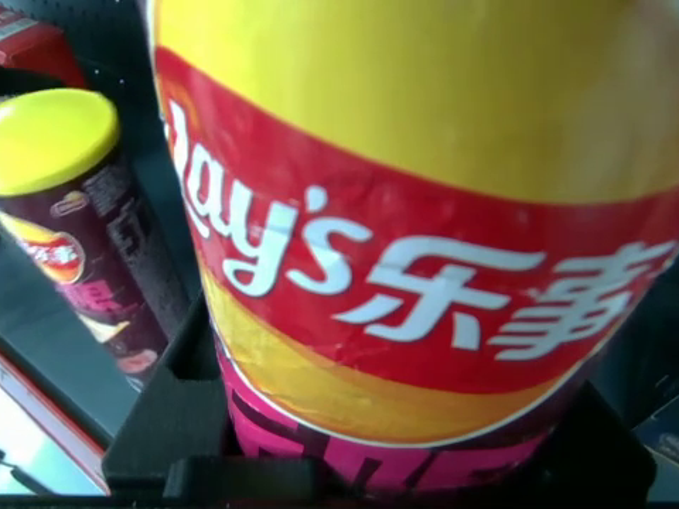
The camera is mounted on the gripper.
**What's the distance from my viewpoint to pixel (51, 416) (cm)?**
That's 33.9 cm.

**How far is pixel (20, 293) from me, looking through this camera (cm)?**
Depth: 41.7 cm.

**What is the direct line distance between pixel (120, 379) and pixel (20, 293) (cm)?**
Best guess: 15.3 cm.

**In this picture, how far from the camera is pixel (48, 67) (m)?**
Approximately 0.428 m.

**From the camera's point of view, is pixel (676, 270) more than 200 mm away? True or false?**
True.

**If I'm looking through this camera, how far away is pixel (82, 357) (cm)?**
Depth: 37.2 cm.

